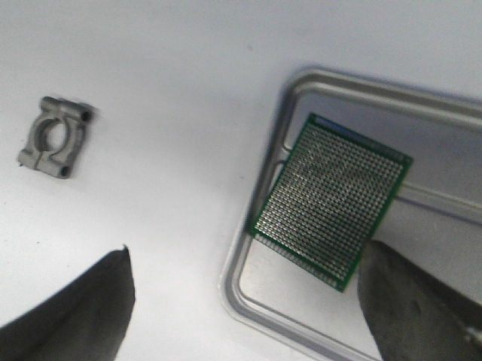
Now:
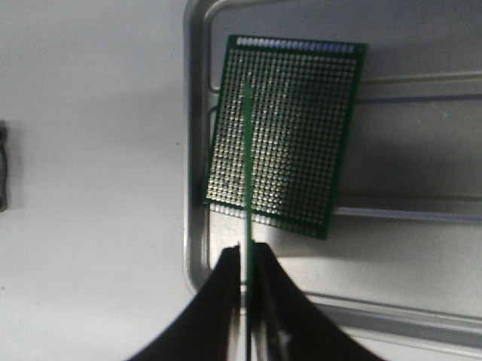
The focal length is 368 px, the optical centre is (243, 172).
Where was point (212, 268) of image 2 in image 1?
[237, 284]
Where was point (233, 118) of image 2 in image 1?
[295, 174]
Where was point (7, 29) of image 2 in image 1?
[126, 38]
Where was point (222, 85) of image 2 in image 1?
[294, 147]
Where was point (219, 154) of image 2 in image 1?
[275, 197]
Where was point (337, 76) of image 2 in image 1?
[386, 173]
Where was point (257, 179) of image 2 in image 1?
[301, 227]
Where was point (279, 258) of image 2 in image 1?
[297, 293]
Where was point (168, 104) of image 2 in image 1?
[245, 146]
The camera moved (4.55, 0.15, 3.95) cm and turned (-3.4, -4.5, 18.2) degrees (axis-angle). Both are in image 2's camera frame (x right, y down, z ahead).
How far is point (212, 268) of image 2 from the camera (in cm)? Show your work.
Same point in image 1: (237, 284)
Lens distortion: small
Without the rotation = (237, 284) rotated by (3.4, 4.5, -18.2) degrees = (297, 253)
Disparity in x = 297 - 212 = 85 px
Pixels from centre = 297 - 243 = 54 px
Depth = (focal length · move right - pixels from centre · move ahead) / disparity = (368 · 4.55 - 54 · 3.95) / 85 = (1674.4 - 213.3) / 85 = 1461.1 / 85 = 17.2 cm
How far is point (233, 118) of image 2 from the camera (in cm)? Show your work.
Same point in image 1: (295, 174)
Lens distortion: small
Without the rotation = (295, 174) rotated by (3.4, 4.5, -18.2) degrees = (319, 131)
Disparity in x = 319 - 233 = 86 px
Pixels from centre = 319 - 243 = 76 px
Depth = (focal length · move right - pixels from centre · move ahead) / disparity = (368 · 4.55 - 76 · 3.95) / 86 = (1674.4 - 300.2) / 86 = 1374.2 / 86 = 16.0 cm
